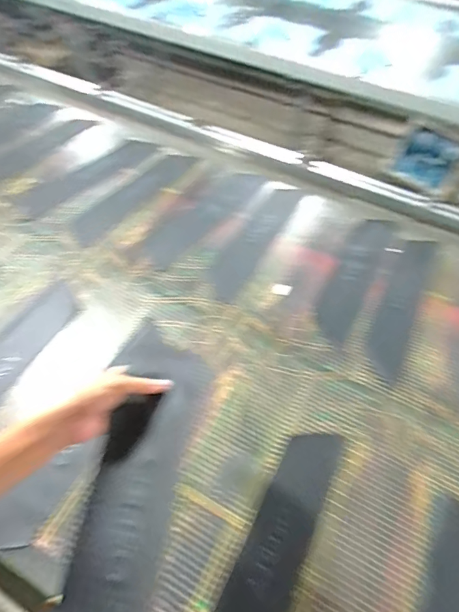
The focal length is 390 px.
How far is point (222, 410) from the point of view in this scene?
742 mm

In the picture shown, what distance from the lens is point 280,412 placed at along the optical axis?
74.5 cm

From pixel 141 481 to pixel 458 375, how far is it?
69.2 cm

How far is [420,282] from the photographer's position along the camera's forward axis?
0.98 meters

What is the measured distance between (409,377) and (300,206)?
55.8cm

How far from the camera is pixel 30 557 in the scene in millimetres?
590

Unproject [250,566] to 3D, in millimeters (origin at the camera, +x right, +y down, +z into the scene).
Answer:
(33, 402, 596)

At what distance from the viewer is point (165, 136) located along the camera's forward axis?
132.7 cm

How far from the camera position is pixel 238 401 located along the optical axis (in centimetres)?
75.5

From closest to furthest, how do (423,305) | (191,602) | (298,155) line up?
(191,602)
(423,305)
(298,155)

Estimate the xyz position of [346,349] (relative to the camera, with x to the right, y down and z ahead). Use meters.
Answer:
(0.253, 0.093, 0.837)

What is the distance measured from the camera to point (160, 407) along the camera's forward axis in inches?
18.55

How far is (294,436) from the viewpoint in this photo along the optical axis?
0.72 metres

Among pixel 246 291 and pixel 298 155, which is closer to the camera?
pixel 246 291

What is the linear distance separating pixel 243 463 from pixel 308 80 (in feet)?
7.52

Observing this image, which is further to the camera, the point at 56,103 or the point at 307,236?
the point at 56,103

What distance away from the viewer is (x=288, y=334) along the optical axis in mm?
853

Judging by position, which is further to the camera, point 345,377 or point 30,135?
point 30,135

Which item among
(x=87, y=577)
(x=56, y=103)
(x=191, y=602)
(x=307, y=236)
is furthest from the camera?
(x=56, y=103)

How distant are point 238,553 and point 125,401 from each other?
33.6 cm

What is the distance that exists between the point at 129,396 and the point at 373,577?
47.8 cm

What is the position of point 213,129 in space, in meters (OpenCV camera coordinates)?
(-0.056, -0.616, 1.352)

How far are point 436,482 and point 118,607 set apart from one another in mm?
569
